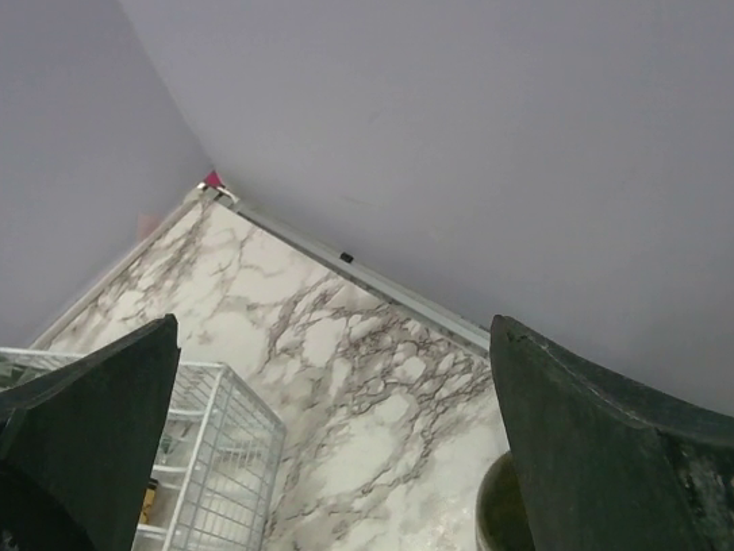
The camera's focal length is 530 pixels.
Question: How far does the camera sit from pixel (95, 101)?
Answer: Roughly 21.6 inches.

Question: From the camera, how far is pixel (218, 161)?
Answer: Roughly 27.3 inches.

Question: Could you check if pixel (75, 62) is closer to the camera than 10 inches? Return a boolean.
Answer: False

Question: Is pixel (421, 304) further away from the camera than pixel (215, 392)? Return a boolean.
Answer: True

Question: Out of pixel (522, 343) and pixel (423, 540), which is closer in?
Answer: Pixel (522, 343).

